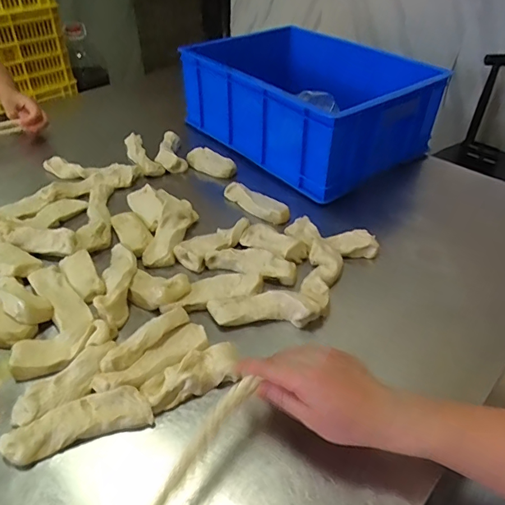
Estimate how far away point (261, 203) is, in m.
0.804
